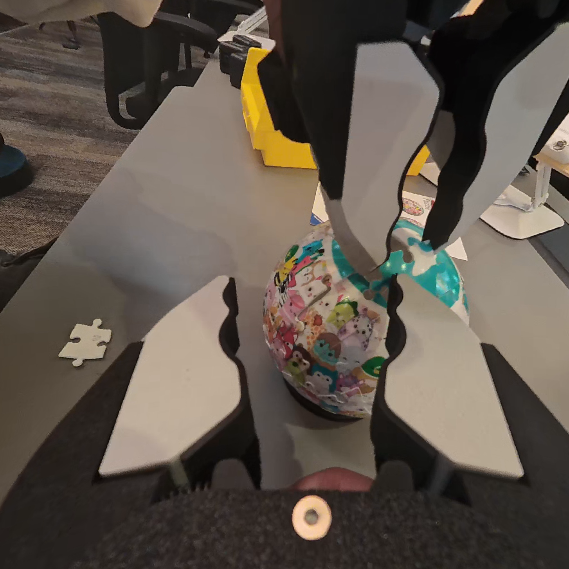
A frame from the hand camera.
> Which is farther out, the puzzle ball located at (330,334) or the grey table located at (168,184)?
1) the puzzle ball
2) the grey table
2
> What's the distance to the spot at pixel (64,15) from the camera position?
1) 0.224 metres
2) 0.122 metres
1
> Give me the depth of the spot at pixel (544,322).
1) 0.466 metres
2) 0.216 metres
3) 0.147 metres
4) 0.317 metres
4
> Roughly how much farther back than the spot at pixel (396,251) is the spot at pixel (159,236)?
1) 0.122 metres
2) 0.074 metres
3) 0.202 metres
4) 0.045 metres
3
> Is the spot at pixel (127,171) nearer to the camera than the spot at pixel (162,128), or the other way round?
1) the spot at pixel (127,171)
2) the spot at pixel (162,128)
1
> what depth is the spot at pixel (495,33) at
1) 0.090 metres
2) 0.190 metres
1
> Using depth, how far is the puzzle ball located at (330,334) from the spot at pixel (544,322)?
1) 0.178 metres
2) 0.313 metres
2
